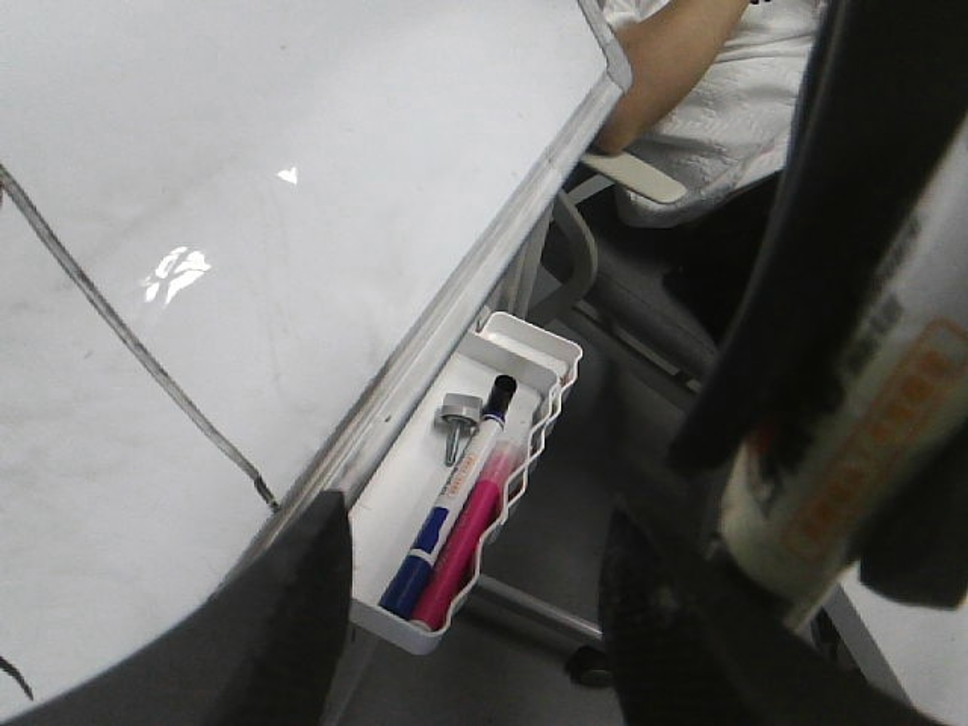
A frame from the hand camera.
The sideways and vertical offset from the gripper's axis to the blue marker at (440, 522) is 0.8 inches left and 6.9 inches down.
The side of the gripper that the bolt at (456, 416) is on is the left.
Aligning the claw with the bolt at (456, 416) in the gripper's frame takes 0.5 inches left and 5.6 inches down.
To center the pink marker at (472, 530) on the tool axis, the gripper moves 0.1 inches left and 7.1 inches down.
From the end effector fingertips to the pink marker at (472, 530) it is 12.4 inches.
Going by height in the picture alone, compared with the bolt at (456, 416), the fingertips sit lower.
